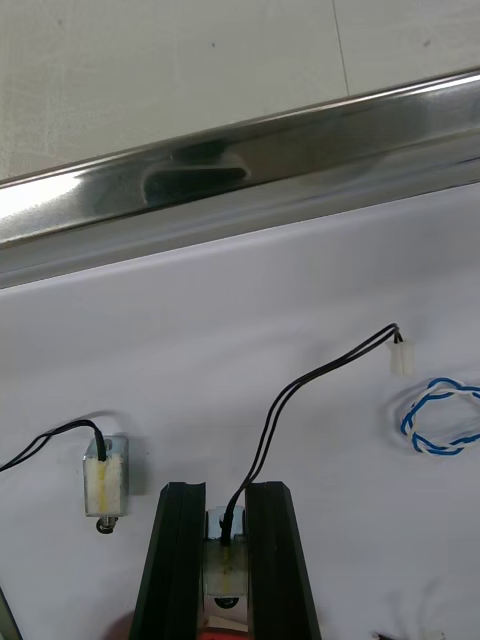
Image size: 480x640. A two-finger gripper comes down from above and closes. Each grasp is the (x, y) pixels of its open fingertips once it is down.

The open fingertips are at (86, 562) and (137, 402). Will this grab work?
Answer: No

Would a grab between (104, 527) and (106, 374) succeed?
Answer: No

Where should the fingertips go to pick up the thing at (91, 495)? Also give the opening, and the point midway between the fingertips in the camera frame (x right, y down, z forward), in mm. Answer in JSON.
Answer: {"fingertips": [[50, 463], [165, 460]], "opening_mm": 34, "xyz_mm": [-37, 46, 117]}

